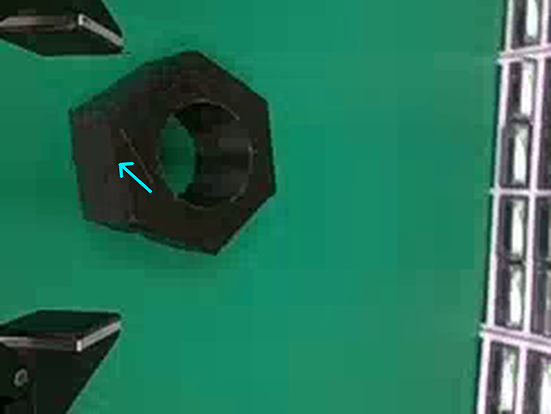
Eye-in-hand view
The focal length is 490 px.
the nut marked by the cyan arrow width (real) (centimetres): 9
